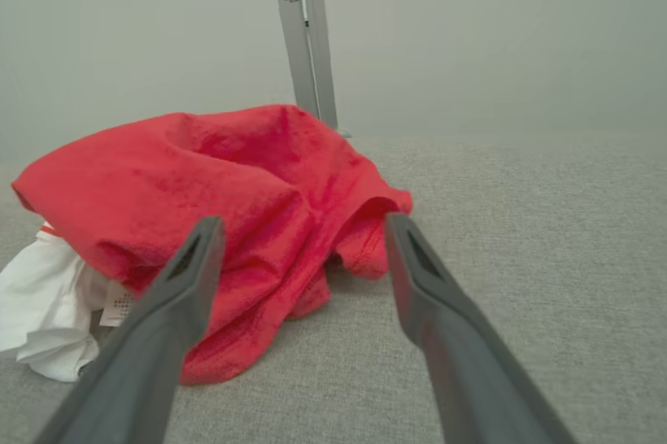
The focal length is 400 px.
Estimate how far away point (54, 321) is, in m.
0.211
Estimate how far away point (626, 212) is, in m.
0.254
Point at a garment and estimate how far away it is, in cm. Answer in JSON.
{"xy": [191, 181], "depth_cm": 21.1}
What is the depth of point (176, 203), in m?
0.206
